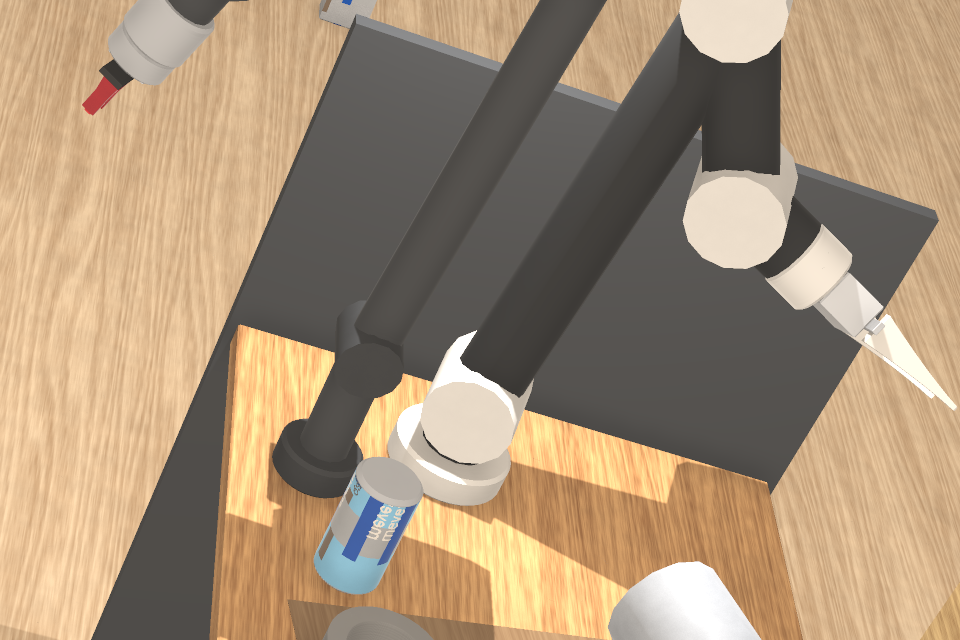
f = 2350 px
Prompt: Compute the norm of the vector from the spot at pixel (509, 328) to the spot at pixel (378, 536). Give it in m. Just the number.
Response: 0.26

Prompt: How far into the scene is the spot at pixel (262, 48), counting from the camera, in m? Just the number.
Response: 4.76

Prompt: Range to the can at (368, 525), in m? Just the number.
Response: 2.14

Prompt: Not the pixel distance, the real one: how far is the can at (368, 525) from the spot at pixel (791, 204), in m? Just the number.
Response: 0.49

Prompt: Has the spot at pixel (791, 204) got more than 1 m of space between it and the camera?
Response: Yes

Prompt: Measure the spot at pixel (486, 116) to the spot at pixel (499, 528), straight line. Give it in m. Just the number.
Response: 0.49

